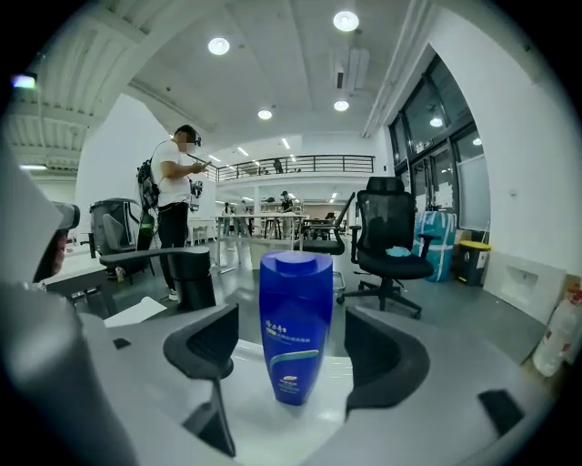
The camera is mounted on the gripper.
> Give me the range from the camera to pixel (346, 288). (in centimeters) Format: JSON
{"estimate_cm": 129.9}
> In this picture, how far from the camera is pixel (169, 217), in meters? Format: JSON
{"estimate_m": 0.866}
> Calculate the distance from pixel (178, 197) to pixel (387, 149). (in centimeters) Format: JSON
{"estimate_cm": 573.3}
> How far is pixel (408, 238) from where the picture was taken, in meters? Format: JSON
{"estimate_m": 0.950}
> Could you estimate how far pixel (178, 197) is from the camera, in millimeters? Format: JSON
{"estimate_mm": 903}
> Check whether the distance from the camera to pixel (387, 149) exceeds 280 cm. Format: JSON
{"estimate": true}
